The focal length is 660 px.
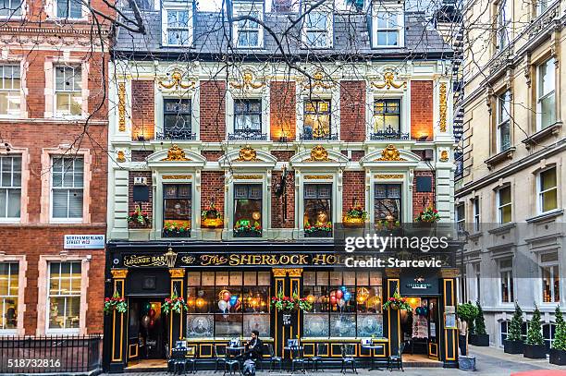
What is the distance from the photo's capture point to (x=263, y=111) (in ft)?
74.6

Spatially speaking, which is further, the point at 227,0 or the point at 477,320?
the point at 477,320

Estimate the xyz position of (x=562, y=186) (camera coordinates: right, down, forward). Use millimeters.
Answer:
(9740, -64, 23062)

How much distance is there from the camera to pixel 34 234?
2144 cm

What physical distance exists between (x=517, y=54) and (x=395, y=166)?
869cm

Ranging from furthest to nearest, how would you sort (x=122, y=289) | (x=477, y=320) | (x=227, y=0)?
(x=477, y=320)
(x=122, y=289)
(x=227, y=0)

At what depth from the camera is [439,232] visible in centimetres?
2264

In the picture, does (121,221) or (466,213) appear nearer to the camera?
(121,221)

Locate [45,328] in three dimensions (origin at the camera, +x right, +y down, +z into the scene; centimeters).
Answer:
(-755, 448, 2109)

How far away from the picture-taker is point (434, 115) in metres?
22.8

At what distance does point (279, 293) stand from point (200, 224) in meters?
3.55

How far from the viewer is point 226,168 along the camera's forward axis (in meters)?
22.4

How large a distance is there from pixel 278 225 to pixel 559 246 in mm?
9812

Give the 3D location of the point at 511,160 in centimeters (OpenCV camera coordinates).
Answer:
(970, -118, 2808)

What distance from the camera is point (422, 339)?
23984 mm

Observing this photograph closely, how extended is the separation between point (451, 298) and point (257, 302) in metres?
6.54

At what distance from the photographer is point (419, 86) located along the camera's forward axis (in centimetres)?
2295

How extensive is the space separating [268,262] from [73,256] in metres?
6.36

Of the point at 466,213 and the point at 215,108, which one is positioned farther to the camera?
the point at 466,213

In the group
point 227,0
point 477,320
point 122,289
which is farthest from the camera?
point 477,320

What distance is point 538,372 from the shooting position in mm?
6047

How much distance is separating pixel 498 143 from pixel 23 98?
19840 mm

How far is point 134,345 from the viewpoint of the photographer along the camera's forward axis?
22438 millimetres
